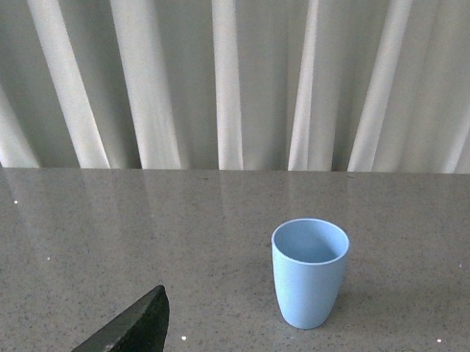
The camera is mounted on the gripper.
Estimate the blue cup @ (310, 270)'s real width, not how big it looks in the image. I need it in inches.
It measures about 2.8 in.
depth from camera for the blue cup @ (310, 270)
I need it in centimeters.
Looks like 35.6 cm.
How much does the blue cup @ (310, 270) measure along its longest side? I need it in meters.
around 0.118 m
